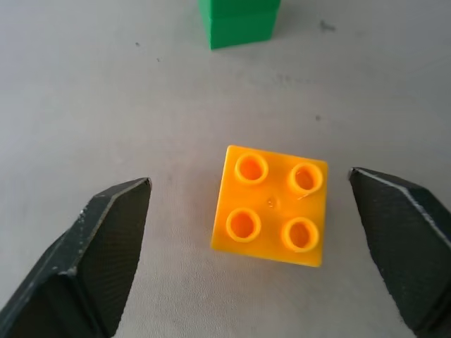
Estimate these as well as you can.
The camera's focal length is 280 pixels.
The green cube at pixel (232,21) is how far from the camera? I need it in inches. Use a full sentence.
The depth of the green cube at pixel (232,21) is 5.2 in.
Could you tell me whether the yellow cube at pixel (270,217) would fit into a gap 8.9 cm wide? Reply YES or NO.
YES
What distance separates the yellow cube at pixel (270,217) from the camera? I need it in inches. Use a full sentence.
The estimated depth of the yellow cube at pixel (270,217) from the camera is 3.6 in.
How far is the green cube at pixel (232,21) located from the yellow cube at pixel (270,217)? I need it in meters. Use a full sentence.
Going straight from the green cube at pixel (232,21) to the yellow cube at pixel (270,217) covers 0.096 m.
